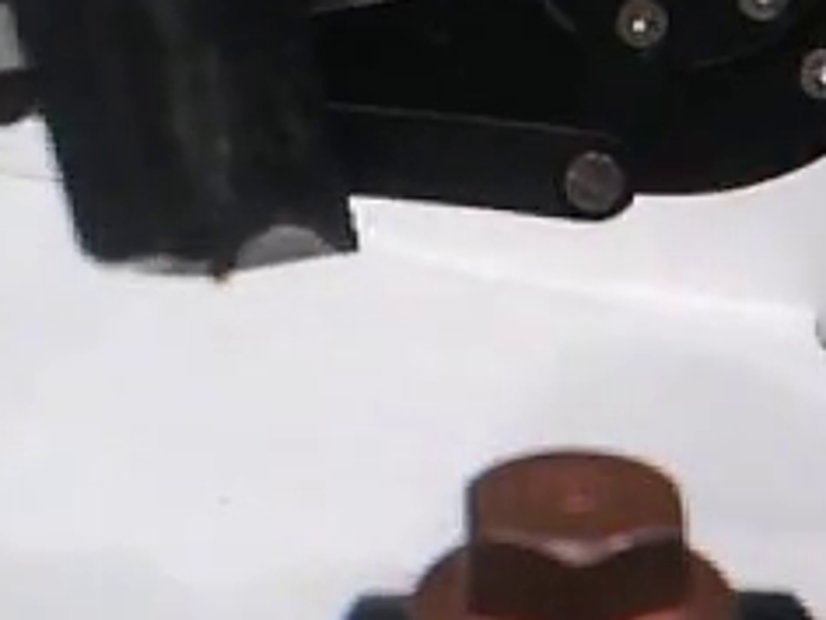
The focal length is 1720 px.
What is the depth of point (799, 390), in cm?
69.3
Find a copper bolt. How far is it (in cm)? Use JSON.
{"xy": [575, 590], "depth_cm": 10.1}
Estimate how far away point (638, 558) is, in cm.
10.2
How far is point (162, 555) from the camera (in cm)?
47.6
